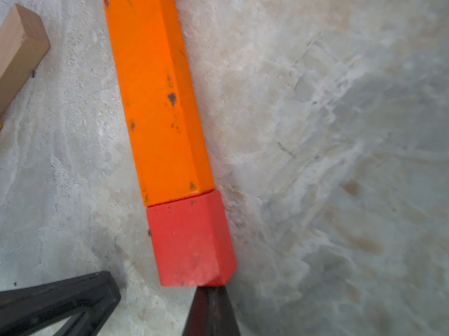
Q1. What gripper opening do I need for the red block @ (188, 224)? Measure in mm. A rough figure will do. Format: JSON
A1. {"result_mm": 32}

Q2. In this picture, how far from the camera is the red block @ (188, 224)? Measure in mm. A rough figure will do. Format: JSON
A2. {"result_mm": 88}

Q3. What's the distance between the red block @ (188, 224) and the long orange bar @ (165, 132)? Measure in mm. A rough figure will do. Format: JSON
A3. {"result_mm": 35}

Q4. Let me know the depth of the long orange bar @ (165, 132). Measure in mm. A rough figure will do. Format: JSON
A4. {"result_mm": 91}

